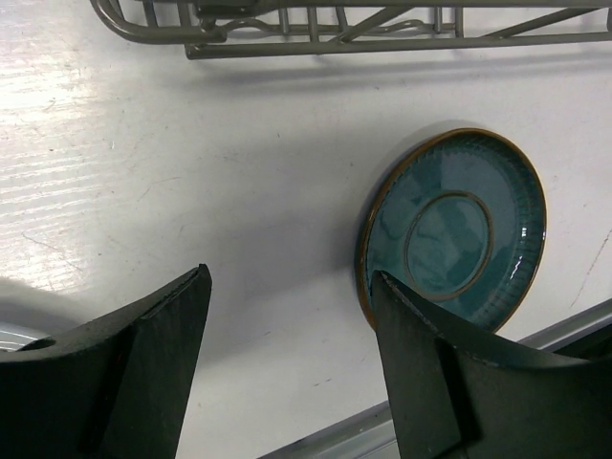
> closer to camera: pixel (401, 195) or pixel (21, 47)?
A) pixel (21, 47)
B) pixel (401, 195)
A) pixel (21, 47)
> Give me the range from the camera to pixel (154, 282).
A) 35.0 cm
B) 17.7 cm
B) 17.7 cm
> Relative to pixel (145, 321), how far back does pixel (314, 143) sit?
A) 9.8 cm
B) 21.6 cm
A) 9.8 cm
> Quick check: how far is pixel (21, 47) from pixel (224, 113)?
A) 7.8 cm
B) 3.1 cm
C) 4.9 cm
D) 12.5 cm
A) 7.8 cm
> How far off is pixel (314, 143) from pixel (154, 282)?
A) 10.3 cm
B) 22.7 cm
A) 10.3 cm
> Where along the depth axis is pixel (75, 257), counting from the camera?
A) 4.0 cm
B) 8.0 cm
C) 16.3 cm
C) 16.3 cm
